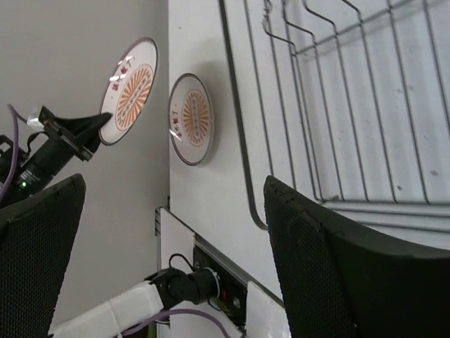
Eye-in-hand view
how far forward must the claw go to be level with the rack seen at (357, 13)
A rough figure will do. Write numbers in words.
Two hundred sixty-four millimetres
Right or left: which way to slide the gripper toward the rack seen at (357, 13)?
Right
